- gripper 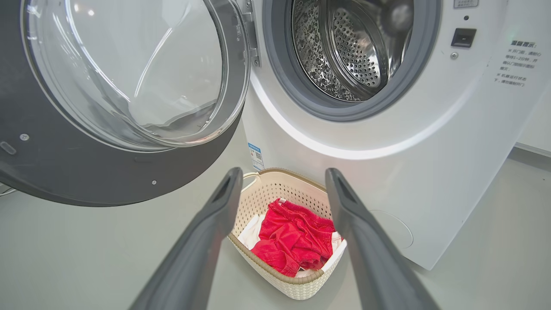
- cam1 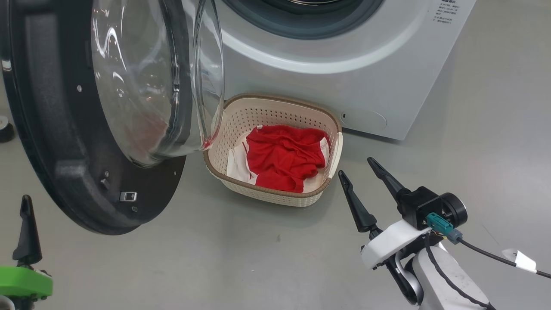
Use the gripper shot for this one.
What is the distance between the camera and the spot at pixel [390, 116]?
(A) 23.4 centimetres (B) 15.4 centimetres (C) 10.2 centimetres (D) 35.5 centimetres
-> D
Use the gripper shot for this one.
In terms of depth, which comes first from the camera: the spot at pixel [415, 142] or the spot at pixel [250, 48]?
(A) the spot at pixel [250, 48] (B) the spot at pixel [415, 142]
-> B
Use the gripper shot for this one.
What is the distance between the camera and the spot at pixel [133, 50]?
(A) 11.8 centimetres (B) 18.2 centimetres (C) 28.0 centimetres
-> C
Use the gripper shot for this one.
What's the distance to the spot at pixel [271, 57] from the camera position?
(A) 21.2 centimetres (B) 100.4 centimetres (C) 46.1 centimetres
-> C
